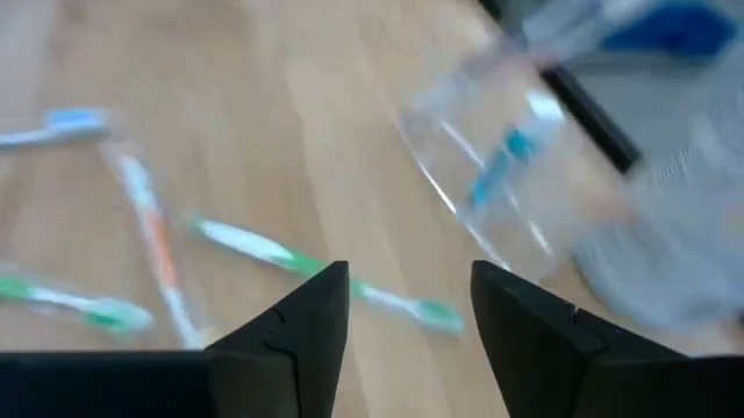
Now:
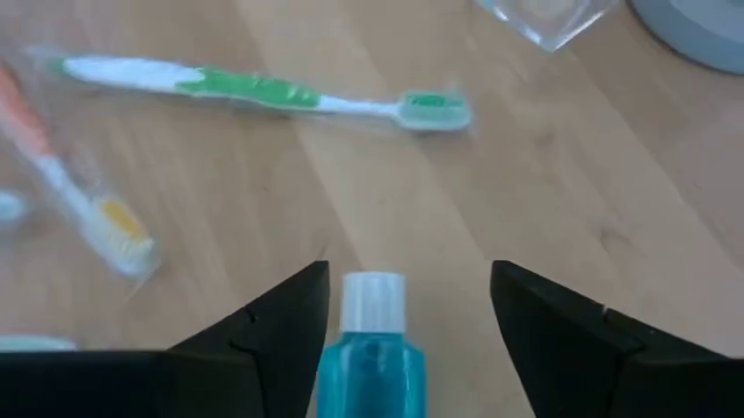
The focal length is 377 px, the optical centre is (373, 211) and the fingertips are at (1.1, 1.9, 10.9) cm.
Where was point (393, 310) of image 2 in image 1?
out of view
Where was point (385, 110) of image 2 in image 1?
[407, 307]
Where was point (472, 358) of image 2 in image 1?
out of view
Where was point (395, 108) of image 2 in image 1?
[414, 307]
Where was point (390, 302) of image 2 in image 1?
out of view
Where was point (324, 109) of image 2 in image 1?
[365, 295]
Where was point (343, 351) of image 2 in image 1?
out of view
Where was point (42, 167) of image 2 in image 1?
[169, 297]
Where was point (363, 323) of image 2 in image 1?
out of view
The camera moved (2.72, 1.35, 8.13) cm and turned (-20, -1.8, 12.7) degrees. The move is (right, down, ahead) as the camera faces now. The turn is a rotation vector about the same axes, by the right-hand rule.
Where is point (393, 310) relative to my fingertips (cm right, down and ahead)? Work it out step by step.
Match in image 1: out of view, so can't triangulate
Depth by eye ~ 12.4 cm
Right of the camera = (x - centre x) * depth / focal length = (393 - 373) * 12.4 / 377 = 0.7 cm
Down from the camera = (y - centre y) * depth / focal length = (310 - 211) * 12.4 / 377 = 3.3 cm
From the fingertips = (right, down, depth) - fingertips = (0.7, 3.3, 12.4) - (1.1, 1.9, 10.9) = (-0.4, 1.4, 1.5) cm
Between the fingers? no
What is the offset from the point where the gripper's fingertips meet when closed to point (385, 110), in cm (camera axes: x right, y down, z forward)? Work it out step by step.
Match in image 1: (407, 307)
Lens distortion: small
Corrected for the turn = (407, 307) rotated by (20, 1.8, -12.7) degrees = (424, 164)
Parallax in y = 164 - 110 = 54 px
Pixels from centre = 164 - 211 = -47 px
Depth = (focal length * move down - pixels from centre * move ahead) / parallax = (377 * 1.35 - (-47) * 8.13) / 54 = (508.95 - (-382.11)) / 54 = 891.06 / 54 = 16.5 cm
Right of the camera = (x - centre x) * depth / focal length = (385 - 373) * 16.5 / 377 = 0.5 cm
Down from the camera = (y - centre y) * depth / focal length = (110 - 211) * 16.5 / 377 = -4.4 cm
From the fingertips = (right, down, depth) - fingertips = (0.5, -4.4, 16.5) - (1.1, 1.9, 10.9) = (-0.6, -6.3, 5.6) cm
Between the fingers? no
